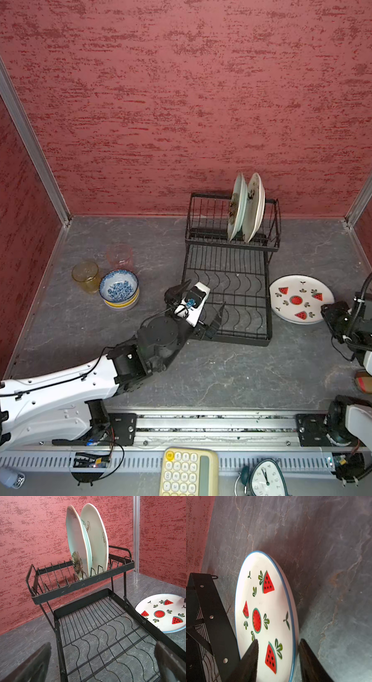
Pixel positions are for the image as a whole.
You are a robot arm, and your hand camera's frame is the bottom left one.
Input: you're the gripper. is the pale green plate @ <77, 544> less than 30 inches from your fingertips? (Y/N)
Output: Y.
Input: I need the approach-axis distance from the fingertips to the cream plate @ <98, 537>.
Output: 26.2 centimeters.
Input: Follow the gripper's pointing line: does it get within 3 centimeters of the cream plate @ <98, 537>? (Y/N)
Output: N.
